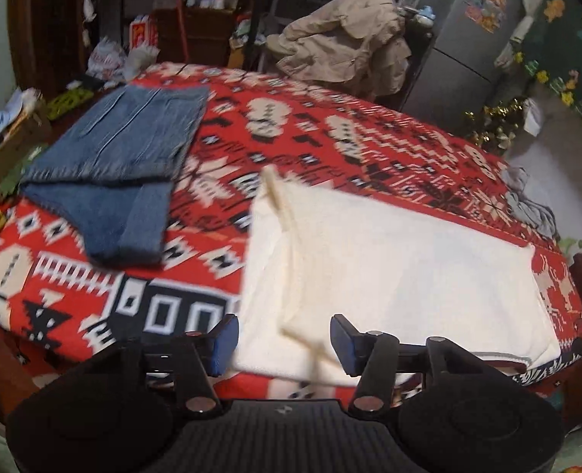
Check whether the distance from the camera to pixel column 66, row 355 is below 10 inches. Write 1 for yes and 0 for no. 1
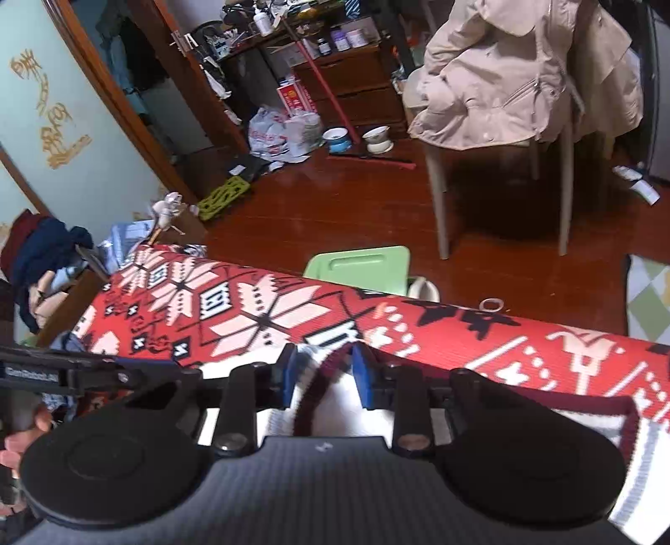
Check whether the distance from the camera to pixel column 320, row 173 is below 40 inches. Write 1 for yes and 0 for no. 0
